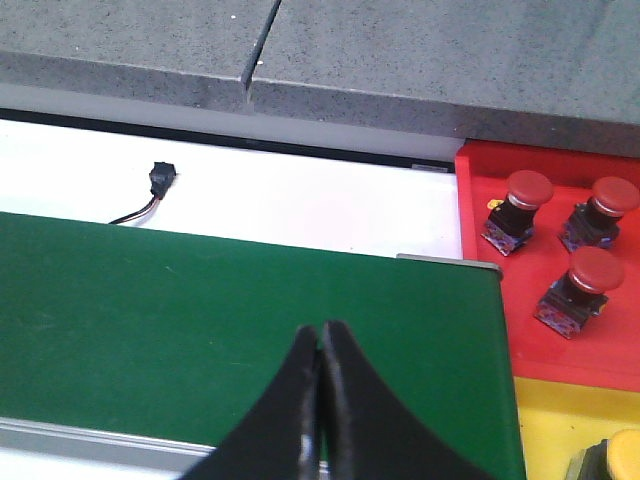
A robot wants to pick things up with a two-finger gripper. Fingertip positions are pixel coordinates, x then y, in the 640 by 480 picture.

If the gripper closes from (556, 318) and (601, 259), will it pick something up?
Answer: Yes

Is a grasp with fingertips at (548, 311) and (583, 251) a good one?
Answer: Yes

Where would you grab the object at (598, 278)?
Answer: [[546, 264], [617, 312]]

